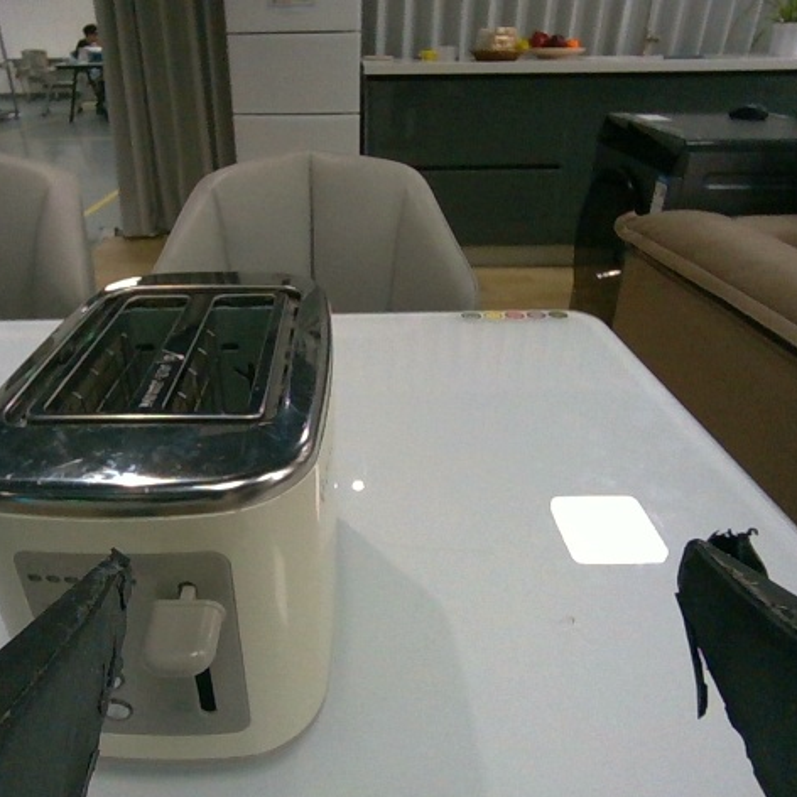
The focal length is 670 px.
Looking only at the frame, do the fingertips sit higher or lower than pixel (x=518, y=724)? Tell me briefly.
In the frame, the fingertips appear higher than pixel (x=518, y=724).
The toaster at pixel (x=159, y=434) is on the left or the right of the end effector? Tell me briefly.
left
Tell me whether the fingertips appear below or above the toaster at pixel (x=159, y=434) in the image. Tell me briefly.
The fingertips appear below the toaster at pixel (x=159, y=434) in the image.
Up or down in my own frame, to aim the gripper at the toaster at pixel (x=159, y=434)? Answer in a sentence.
Move the gripper down.
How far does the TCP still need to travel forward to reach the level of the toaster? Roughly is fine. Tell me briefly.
About 15 centimeters.
